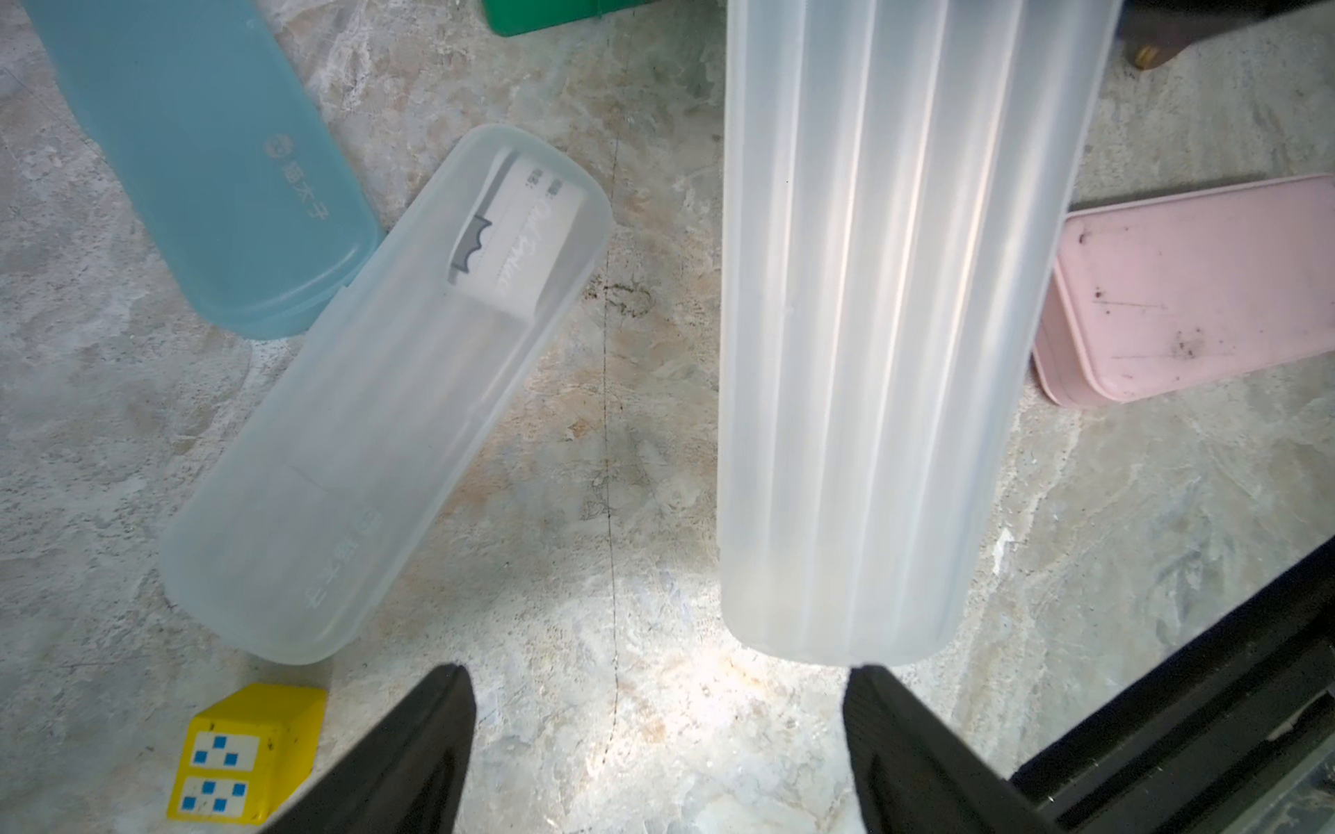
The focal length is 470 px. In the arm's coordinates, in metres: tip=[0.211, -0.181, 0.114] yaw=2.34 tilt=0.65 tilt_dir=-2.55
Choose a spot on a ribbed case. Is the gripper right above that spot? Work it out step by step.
Ribbed case: at (888, 324)
Where the gripper would land: (629, 588)
Gap right in the picture: about 0.055 m
Gap up in the picture: about 0.072 m
Picture right, in the arm's axes = (cos(yaw), sin(yaw)) = (cos(2.34), sin(2.34)) = (-0.696, 0.718)
Picture up, in the arm's axes = (-sin(yaw), cos(yaw)) = (-0.718, -0.696)
Move = gap right * picture right + gap up * picture up = 0.055 * (-0.696, 0.718) + 0.072 * (-0.718, -0.696) = (-0.090, -0.011) m
Target = tip + move = (0.211, -0.181) + (-0.090, -0.011) = (0.121, -0.192) m
Distance to move = sqrt((-0.090)^2 + (-0.011)^2) = 0.091 m
Lined up (within 0.02 m)? 0.091 >= 0.02, so no
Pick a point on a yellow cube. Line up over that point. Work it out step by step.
Yellow cube: at (245, 752)
Where the gripper would land: (629, 588)
Gap right in the picture: about -0.127 m
Gap up in the picture: about -0.040 m
Picture right, in the arm's axes = (cos(yaw), sin(yaw)) = (cos(2.34), sin(2.34)) = (-0.696, 0.718)
Picture up, in the arm's axes = (-sin(yaw), cos(yaw)) = (-0.718, -0.696)
Move = gap right * picture right + gap up * picture up = -0.127 * (-0.696, 0.718) + (-0.040) * (-0.718, -0.696) = (0.117, -0.063) m
Target = tip + move = (0.211, -0.181) + (0.117, -0.063) = (0.328, -0.244) m
Distance to move = sqrt(0.117^2 + (-0.063)^2) = 0.133 m
Lined up before moving (within 0.02 m)? 0.133 >= 0.02, so no
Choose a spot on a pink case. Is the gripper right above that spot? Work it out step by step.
Pink case: at (1190, 290)
Where the gripper would land: (629, 588)
Gap right in the picture: about 0.265 m
Gap up in the picture: about 0.127 m
Picture right, in the arm's axes = (cos(yaw), sin(yaw)) = (cos(2.34), sin(2.34)) = (-0.696, 0.718)
Picture up, in the arm's axes = (-sin(yaw), cos(yaw)) = (-0.718, -0.696)
Move = gap right * picture right + gap up * picture up = 0.265 * (-0.696, 0.718) + 0.127 * (-0.718, -0.696) = (-0.276, 0.102) m
Target = tip + move = (0.211, -0.181) + (-0.276, 0.102) = (-0.065, -0.079) m
Distance to move = sqrt((-0.276)^2 + 0.102^2) = 0.294 m
Lined up (within 0.02 m)? 0.294 >= 0.02, so no
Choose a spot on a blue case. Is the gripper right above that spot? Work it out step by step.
Blue case: at (203, 144)
Where the gripper would land: (629, 588)
Gap right in the picture: about -0.175 m
Gap up in the picture: about 0.169 m
Picture right, in the arm's axes = (cos(yaw), sin(yaw)) = (cos(2.34), sin(2.34)) = (-0.696, 0.718)
Picture up, in the arm's axes = (-sin(yaw), cos(yaw)) = (-0.718, -0.696)
Move = gap right * picture right + gap up * picture up = -0.175 * (-0.696, 0.718) + 0.169 * (-0.718, -0.696) = (0.000, -0.243) m
Target = tip + move = (0.211, -0.181) + (0.000, -0.243) = (0.211, -0.424) m
Distance to move = sqrt(0.000^2 + (-0.243)^2) = 0.243 m
Lined up (within 0.02 m)? 0.243 >= 0.02, so no
